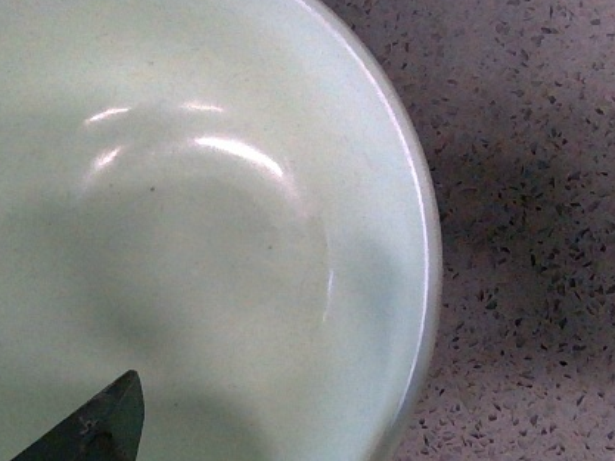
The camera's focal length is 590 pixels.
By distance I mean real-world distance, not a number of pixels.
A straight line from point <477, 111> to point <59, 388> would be 13.4 centimetres long.
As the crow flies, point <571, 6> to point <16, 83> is 14.1 centimetres.
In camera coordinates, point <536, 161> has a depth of 15.3 centimetres.
